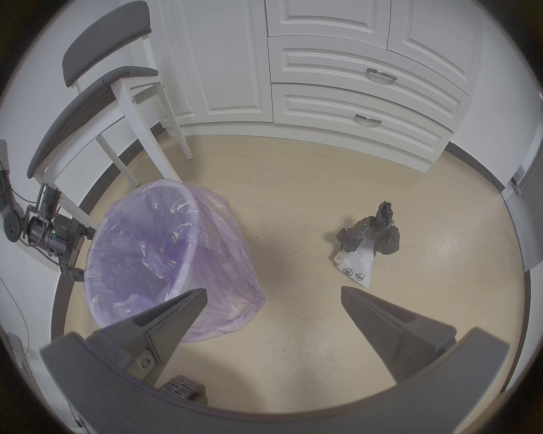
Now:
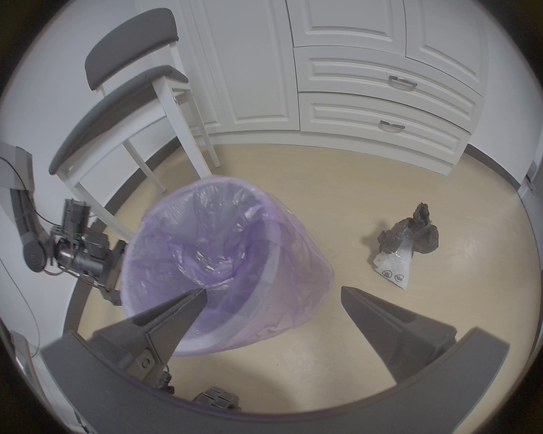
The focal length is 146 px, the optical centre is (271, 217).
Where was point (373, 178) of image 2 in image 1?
[345, 173]
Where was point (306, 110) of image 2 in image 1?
[279, 102]
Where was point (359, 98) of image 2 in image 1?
[334, 91]
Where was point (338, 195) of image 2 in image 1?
[305, 190]
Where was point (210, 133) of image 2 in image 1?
[183, 124]
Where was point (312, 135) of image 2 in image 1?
[286, 127]
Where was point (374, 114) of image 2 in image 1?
[349, 107]
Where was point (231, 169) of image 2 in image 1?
[203, 161]
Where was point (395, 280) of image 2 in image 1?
[356, 278]
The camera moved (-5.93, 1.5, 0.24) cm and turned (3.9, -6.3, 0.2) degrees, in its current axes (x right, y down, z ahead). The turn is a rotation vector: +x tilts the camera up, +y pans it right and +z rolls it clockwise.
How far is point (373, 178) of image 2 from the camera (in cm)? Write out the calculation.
In image 1: (345, 173)
Lens distortion: too large to triangulate
Estimated depth ~ 49.2 cm
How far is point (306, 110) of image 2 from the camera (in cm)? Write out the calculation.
In image 1: (279, 102)
Lens distortion: too large to triangulate
Estimated depth ~ 53.5 cm
